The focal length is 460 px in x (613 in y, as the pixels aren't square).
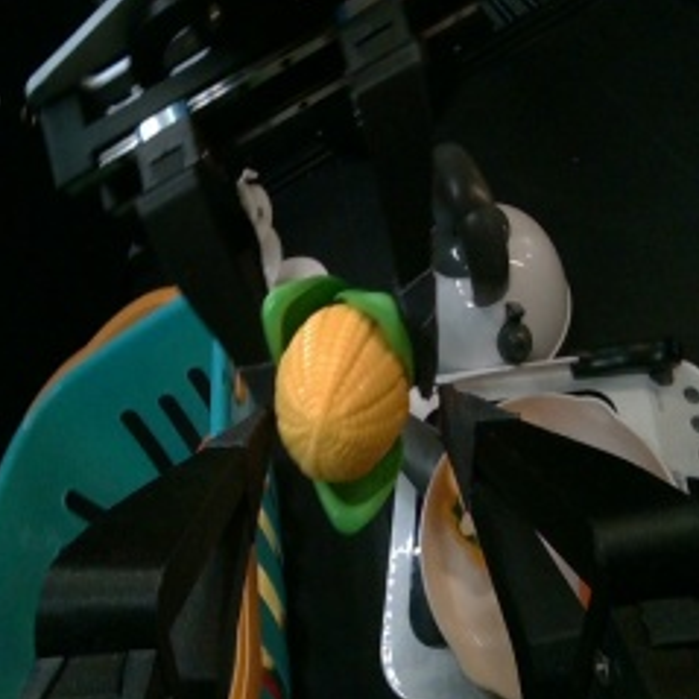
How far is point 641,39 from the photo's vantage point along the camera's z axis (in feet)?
1.64

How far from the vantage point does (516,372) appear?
0.29m

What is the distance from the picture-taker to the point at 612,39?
52.3 cm

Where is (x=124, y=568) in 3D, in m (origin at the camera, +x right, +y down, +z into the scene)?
(-0.036, 0.026, 0.072)

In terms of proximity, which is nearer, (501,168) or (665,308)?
(665,308)

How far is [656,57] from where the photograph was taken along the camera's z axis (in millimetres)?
477

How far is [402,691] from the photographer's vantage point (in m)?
0.23

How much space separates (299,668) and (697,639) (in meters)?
0.28

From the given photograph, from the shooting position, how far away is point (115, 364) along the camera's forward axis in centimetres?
33.7

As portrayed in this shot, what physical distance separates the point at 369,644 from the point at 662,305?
273mm

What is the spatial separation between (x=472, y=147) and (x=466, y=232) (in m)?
0.28

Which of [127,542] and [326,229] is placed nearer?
[127,542]

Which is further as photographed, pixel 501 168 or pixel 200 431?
pixel 501 168

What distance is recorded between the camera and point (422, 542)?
0.771 ft

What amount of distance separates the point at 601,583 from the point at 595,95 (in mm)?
524

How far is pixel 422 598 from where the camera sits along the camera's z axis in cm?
25.0

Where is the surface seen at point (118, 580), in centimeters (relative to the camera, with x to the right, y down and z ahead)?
(-3.6, 2.7, 7.0)
